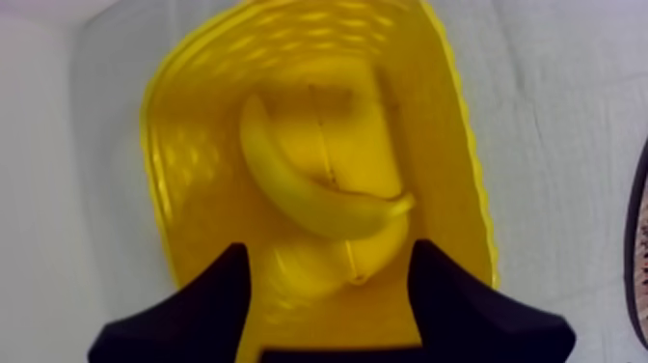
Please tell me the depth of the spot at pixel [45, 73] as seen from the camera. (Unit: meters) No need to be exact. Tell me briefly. The depth of the spot at pixel [45, 73] is 0.34 m.
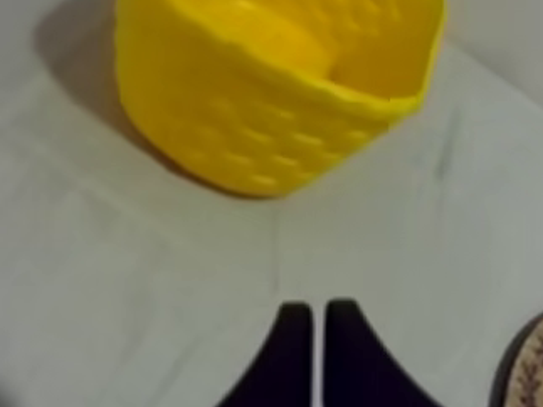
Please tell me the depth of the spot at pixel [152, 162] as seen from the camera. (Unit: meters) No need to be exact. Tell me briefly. The depth of the spot at pixel [152, 162] is 0.40 m.
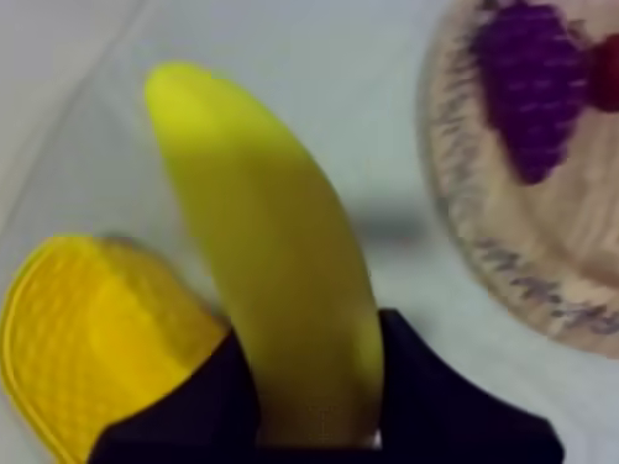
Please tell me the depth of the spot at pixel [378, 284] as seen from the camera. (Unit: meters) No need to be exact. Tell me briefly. The depth of the spot at pixel [378, 284] is 0.36 m.
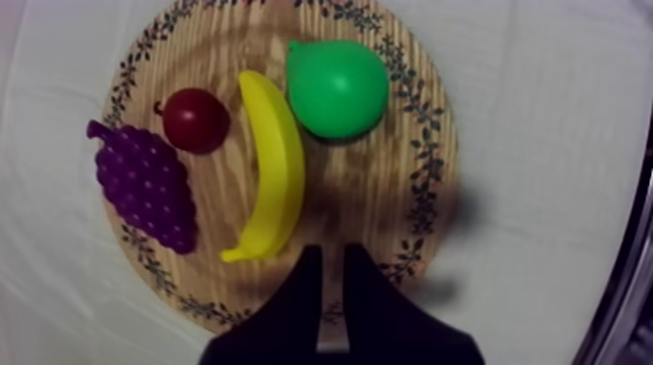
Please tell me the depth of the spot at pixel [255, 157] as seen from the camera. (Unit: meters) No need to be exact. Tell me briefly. The depth of the spot at pixel [255, 157] is 0.31 m.
